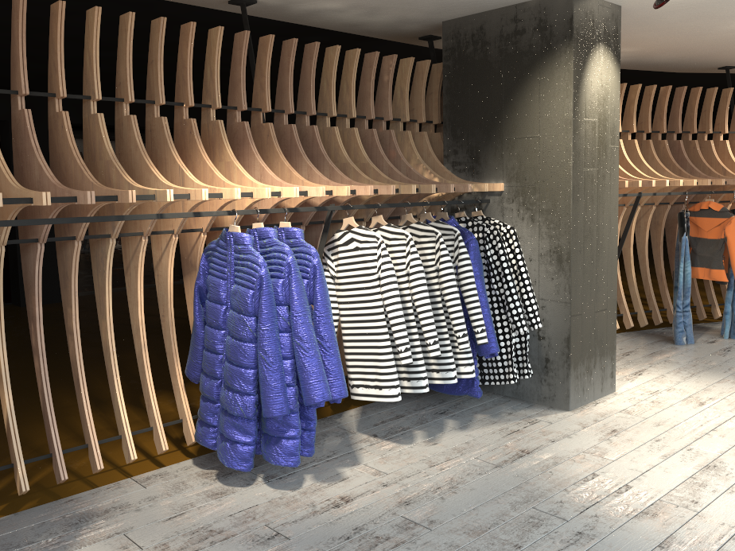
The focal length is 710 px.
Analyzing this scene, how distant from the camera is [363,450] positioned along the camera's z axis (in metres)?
4.19

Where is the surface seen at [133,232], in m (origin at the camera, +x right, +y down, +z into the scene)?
(-1.32, -0.24, 3.98)

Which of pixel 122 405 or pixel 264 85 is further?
pixel 264 85

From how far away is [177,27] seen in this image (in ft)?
19.3

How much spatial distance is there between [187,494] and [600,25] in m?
3.90

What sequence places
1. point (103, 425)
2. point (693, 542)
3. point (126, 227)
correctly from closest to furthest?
1. point (693, 542)
2. point (126, 227)
3. point (103, 425)

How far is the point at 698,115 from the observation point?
14.8 m

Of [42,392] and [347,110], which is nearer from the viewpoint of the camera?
[42,392]

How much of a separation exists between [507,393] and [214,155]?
8.78 ft

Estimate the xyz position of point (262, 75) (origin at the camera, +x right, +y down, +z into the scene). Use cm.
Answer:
(-67, -128, 448)

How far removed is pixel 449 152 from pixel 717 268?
10.2 ft

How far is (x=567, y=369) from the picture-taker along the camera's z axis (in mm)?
4783

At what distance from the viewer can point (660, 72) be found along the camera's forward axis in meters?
8.79

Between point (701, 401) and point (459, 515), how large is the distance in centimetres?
250

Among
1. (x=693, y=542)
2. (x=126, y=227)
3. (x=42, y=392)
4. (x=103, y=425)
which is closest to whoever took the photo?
(x=693, y=542)

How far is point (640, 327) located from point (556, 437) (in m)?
3.30

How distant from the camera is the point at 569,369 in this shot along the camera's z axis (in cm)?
477

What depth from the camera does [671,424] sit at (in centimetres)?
452

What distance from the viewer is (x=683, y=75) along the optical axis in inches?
358

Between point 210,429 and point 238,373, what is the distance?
462 mm

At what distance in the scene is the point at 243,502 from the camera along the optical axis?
3539mm

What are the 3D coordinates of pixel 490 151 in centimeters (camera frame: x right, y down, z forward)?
(89, -90, 506)
